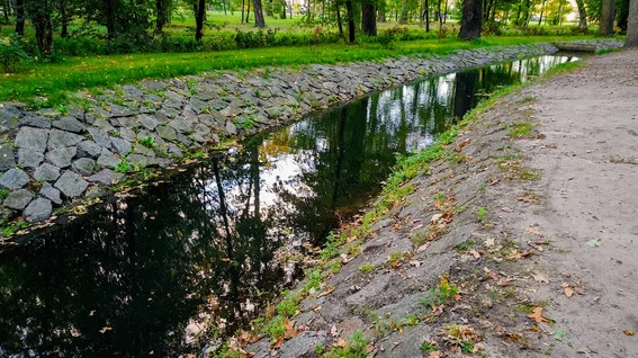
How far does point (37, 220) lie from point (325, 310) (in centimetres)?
561

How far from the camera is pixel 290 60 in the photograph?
1778 centimetres

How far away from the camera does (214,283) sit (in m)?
5.78

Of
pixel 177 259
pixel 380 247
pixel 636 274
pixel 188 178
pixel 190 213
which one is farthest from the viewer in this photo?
pixel 188 178

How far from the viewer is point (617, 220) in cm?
451

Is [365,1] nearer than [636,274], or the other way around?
[636,274]

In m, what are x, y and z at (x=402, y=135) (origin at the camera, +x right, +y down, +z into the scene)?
(2.50, -1.30, 13.10)

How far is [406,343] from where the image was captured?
10.8ft

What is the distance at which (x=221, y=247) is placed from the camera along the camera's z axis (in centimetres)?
675

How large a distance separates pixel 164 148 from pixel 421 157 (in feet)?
19.7

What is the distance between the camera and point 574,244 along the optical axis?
13.5ft

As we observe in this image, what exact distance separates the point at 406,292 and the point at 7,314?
15.6 feet

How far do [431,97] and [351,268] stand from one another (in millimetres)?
14867

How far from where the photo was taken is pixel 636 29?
23.8m

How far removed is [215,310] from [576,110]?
859cm

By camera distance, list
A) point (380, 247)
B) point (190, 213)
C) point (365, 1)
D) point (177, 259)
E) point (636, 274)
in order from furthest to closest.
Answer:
1. point (365, 1)
2. point (190, 213)
3. point (177, 259)
4. point (380, 247)
5. point (636, 274)

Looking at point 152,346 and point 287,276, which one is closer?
point 152,346

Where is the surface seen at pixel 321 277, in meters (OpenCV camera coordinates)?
(0.03, 1.23, 5.45)

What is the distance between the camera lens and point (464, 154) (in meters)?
7.94

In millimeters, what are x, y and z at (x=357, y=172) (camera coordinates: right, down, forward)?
(876, -141, 9976)

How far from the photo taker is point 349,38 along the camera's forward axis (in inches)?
1079

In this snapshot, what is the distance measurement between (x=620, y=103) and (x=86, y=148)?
11749mm

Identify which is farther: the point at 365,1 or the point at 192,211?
the point at 365,1
